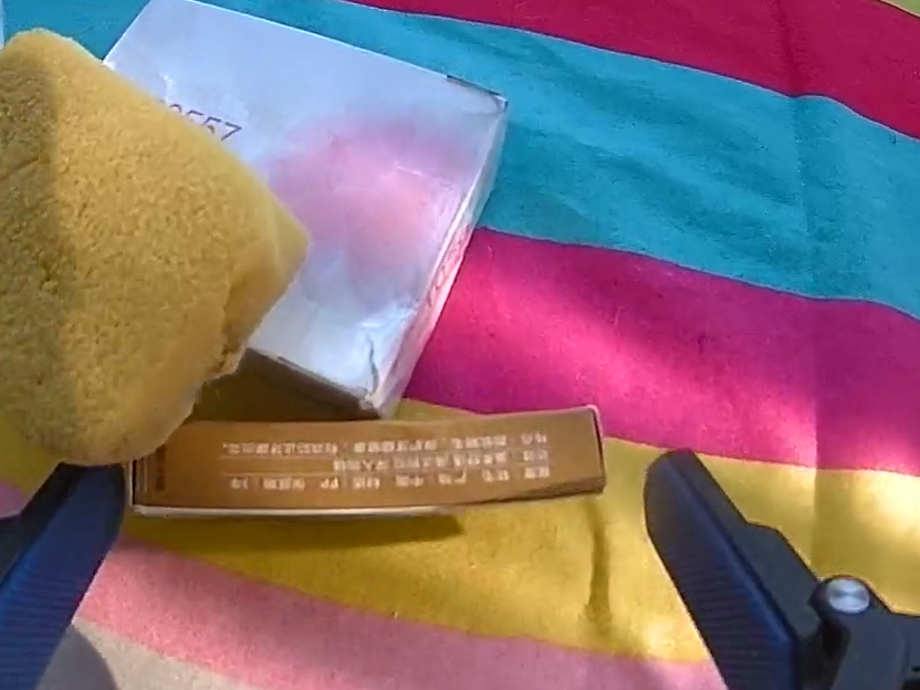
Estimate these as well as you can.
Would you mind estimating how wide the long gold box located at <378, 462> is, in cm?
about 1.5 centimetres

I need the actual distance from the silver box located at <363, 168> to the yellow sponge located at <89, 241>, not the on-screen one. Give it in cm.
about 5.3 centimetres

